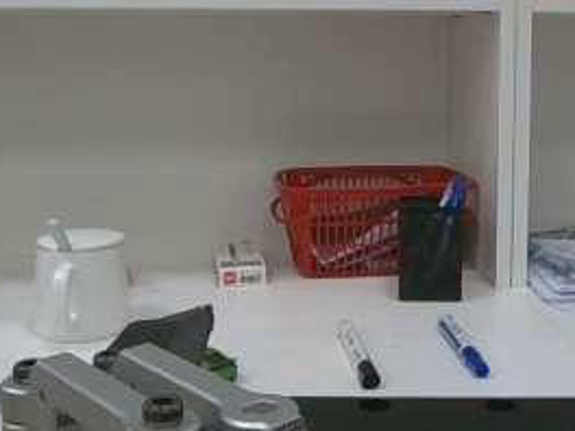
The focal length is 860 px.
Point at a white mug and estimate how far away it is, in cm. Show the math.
Pixel: (83, 284)
Edges: (79, 229), (79, 342)
Span in pixels = 342 - 229 = 113 px
Physical span ≈ 11.0 cm
Depth = focal length × physical span / span in pixels = 860 × 11.0 / 113 = 83.7 cm
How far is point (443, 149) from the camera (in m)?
1.230
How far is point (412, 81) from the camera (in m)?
1.212
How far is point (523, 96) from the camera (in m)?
0.993
